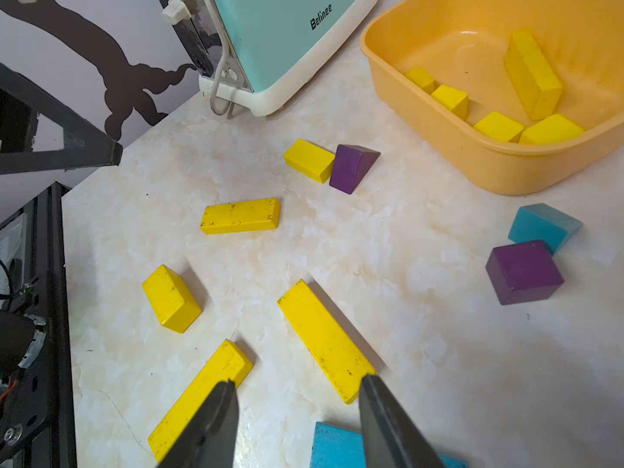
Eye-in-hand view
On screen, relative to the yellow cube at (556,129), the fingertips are lower.
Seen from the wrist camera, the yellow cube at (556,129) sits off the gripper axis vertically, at 5.3 cm up.
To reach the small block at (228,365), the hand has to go left.
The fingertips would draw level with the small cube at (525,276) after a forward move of 9.1 cm.
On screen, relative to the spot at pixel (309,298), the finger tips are lower.
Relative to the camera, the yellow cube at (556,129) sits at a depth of 22.3 cm.
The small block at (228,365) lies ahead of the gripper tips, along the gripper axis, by 10.2 cm.
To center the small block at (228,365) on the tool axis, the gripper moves 5.7 cm left and 10.9 cm down.
